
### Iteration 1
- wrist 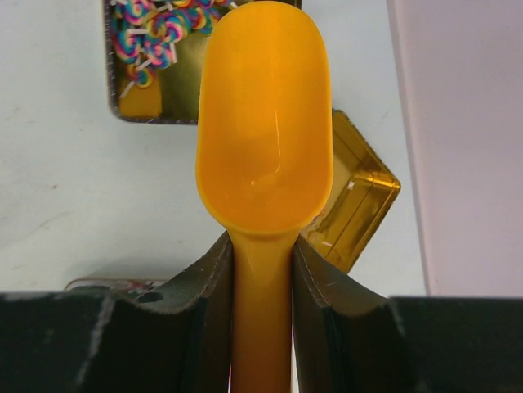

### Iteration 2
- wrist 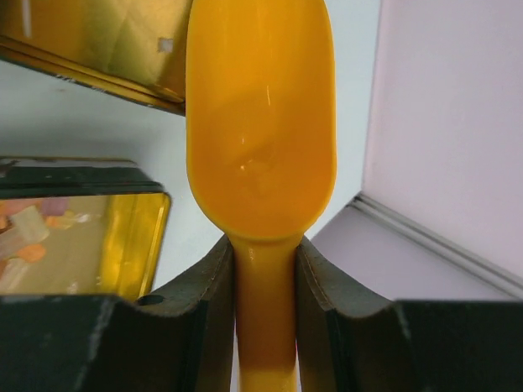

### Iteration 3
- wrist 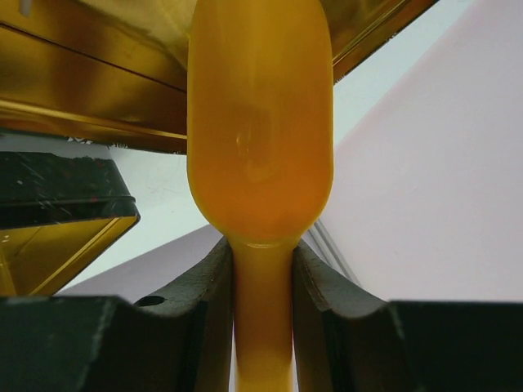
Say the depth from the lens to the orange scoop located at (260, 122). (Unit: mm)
roughly 106 millimeters
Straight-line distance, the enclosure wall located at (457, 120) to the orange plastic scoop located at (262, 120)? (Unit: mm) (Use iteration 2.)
roughly 448 millimeters
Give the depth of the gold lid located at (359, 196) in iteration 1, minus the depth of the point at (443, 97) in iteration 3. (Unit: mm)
74 millimeters
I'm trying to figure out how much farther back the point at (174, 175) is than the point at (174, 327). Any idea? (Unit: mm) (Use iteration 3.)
roughly 265 millimeters
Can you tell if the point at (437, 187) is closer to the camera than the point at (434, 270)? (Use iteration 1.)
yes
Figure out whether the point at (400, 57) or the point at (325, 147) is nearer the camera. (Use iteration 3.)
the point at (325, 147)
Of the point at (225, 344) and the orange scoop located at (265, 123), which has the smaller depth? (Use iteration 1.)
the point at (225, 344)
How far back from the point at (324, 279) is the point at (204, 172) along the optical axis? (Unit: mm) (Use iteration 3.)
roughly 28 millimeters
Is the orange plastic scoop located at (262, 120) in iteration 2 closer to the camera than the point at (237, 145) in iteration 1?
yes
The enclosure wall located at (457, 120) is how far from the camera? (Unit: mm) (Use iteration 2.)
roughly 454 millimeters
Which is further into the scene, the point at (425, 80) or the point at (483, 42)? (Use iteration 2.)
the point at (425, 80)
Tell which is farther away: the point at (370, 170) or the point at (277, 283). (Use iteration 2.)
the point at (370, 170)
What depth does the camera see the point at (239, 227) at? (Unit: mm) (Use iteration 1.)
roughly 121 millimeters
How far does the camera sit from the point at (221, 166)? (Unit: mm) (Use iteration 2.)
roughly 114 millimeters
